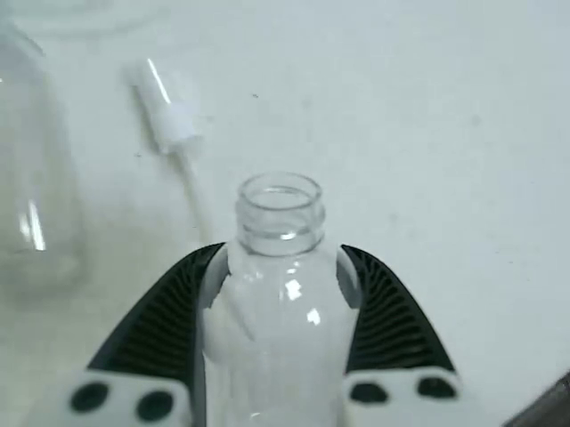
1. the depth at the spot at 279,64 in meters?
0.227
2. Along the viewing direction, how far away is the spot at 132,189 in meters?
0.211
3. Which is farther out, the spot at 347,62 or the spot at 469,400?
spot at 347,62
4. Need depth of the spot at 373,15 from the camera. [meters]
0.238
5. Q: distance between the spot at 279,64 and the spot at 347,62 in meters?
0.041
